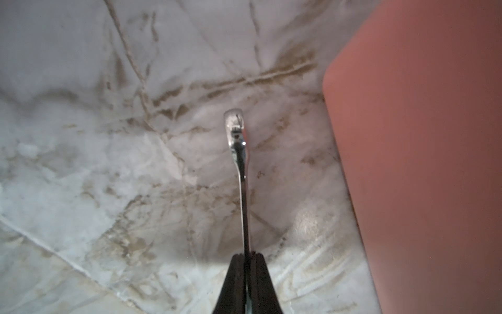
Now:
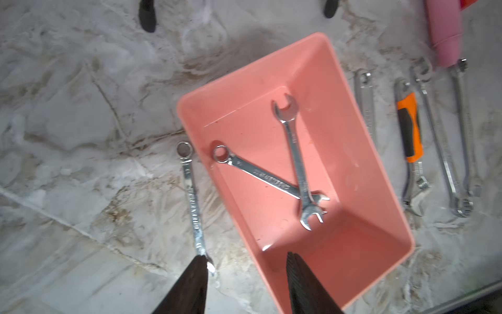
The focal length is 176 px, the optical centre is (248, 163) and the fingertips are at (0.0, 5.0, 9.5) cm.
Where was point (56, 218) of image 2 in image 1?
[27, 234]
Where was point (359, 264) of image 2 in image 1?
out of view
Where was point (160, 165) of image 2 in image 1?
[214, 159]
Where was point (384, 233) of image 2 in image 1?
out of view
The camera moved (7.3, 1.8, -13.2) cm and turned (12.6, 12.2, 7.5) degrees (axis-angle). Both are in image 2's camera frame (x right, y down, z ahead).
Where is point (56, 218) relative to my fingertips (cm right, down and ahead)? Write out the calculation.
Match in image 1: (27, 234)
Lens distortion: small
With the camera's turn undone = (27, 234) rotated by (-12.6, -12.2, -7.5) degrees = (-154, 387)
Parallax in x = -154 - 56 = -210 px
Pixels from centre = -154 - 248 = -402 px
Depth = (focal length * move right - pixels from centre * move ahead) / parallax = (176 * 7.3 - (-402) * (-13.2)) / (-210) = (1284.8 - 5306.4) / (-210) = -4021.6 / (-210) = 19.2 cm
Right of the camera ≈ -21.0 cm
Down from the camera ≈ 5.5 cm
From the fingertips = (right, down, depth) - fingertips = (-21.0, 5.5, 19.2) - (0.0, 5.0, 9.5) = (-21.0, 0.5, 9.7) cm
Between the fingers? no
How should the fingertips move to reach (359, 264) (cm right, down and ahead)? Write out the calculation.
Match in image 1: out of view, so can't triangulate
Depth by eye ≈ 20.3 cm
Right of the camera ≈ 12.9 cm
Down from the camera ≈ 10.9 cm
From the fingertips = (right, down, depth) - fingertips = (12.9, 10.9, 20.3) - (0.0, 5.0, 9.5) = (12.9, 5.9, 10.8) cm
Between the fingers? no
